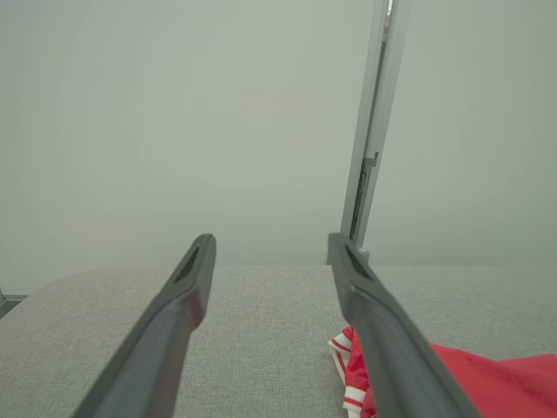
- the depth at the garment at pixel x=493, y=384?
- Roughly 207 millimeters.
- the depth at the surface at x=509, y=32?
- Roughly 621 millimeters.
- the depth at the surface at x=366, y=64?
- Roughly 644 millimeters.
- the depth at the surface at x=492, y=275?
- Roughly 465 millimeters.
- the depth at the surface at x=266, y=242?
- Roughly 779 millimeters.
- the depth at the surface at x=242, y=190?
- Roughly 723 millimeters.
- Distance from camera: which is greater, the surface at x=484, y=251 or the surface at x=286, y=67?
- The surface at x=484, y=251.
